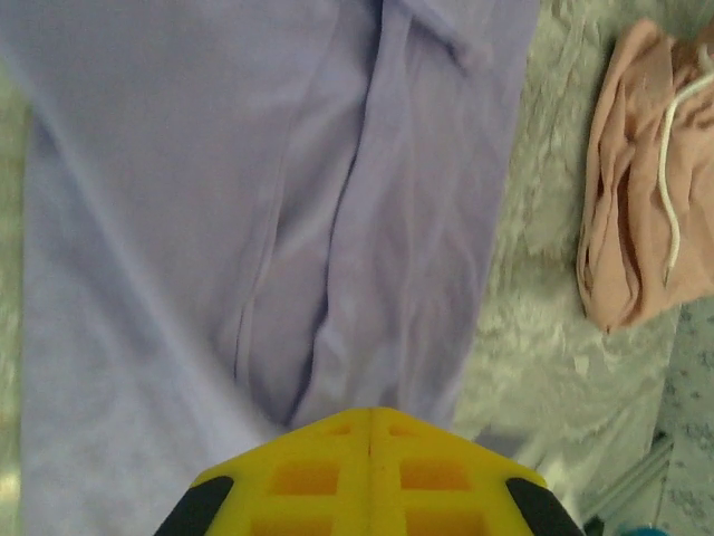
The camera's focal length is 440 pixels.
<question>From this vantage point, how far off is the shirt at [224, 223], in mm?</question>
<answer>185 millimeters.</answer>
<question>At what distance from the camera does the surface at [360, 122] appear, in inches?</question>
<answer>8.4 inches.</answer>
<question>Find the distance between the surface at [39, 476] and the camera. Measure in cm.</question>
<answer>16.6 centimeters.</answer>
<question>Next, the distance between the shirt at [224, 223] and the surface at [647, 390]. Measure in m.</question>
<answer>0.561 meters.</answer>
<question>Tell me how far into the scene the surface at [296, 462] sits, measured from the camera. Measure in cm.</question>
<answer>7.1 centimeters.</answer>
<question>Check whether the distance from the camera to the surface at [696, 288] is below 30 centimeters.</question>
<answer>No.</answer>
